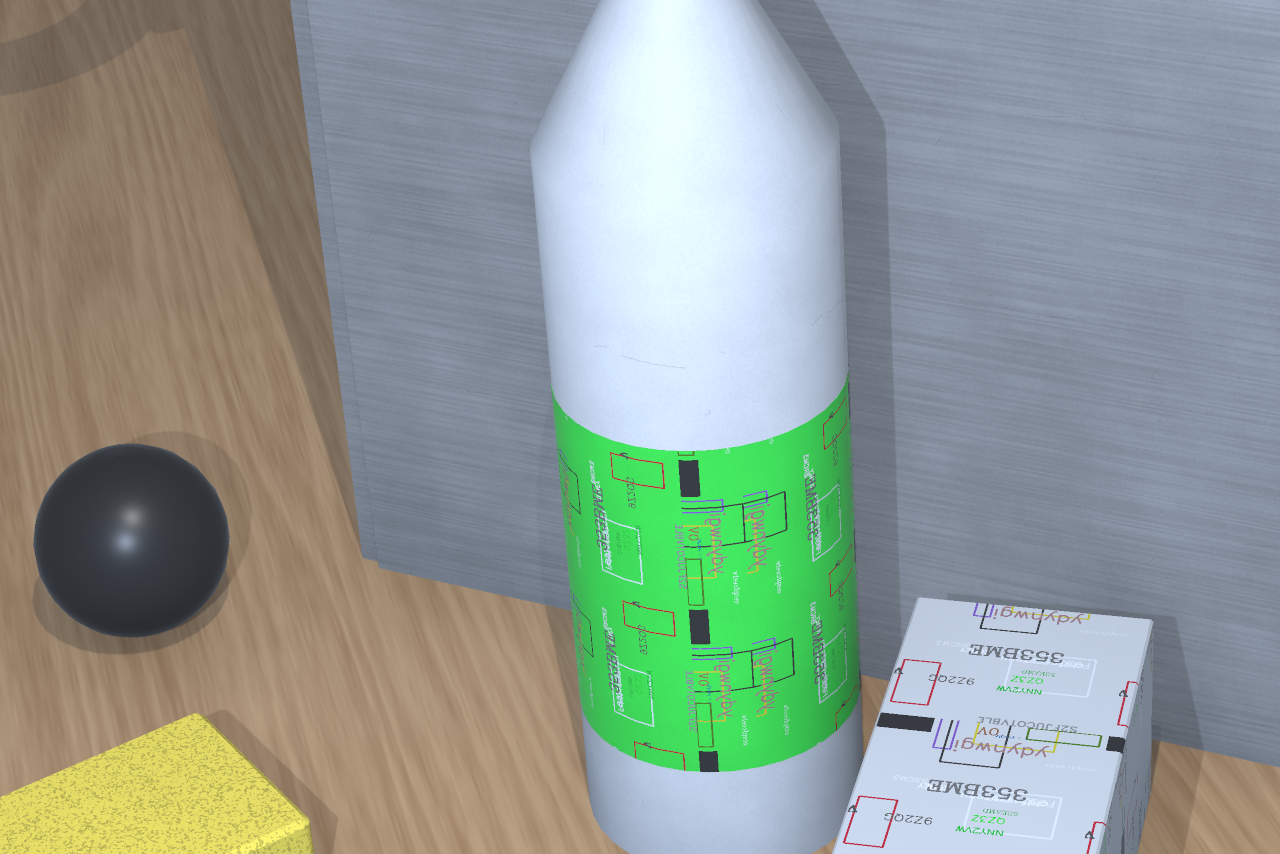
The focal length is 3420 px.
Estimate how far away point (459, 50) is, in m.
1.08
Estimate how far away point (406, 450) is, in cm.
117.8
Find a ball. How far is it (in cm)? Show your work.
Location: (131, 540)
Endpoints: (44, 584), (218, 496)
Span in the image = √((218 - 44)² + (584 - 496)²) = 195 px
Actual span ≈ 6.6 cm
Depth = focal length × actual span / span in the image = 3420 × 6.6 / 195 = 115.8 cm
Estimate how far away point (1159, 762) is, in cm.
108.9
